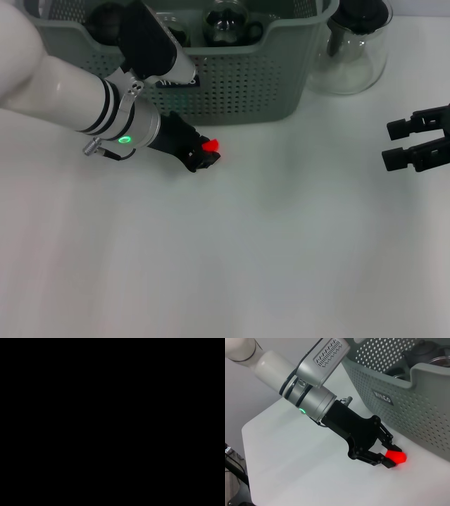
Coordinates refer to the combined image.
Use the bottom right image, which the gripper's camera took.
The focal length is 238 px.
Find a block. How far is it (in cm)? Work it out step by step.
Pixel: (395, 457)
Opposite edges: (385, 456), (406, 458)
Span in the image = √((406 - 385)² + (458 - 456)²) = 21 px
True span ≈ 3.5 cm
Depth = focal length × true span / span in the image = 238 × 3.5 / 21 = 39.7 cm
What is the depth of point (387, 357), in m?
0.59
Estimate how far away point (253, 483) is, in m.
0.58
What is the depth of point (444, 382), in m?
0.24
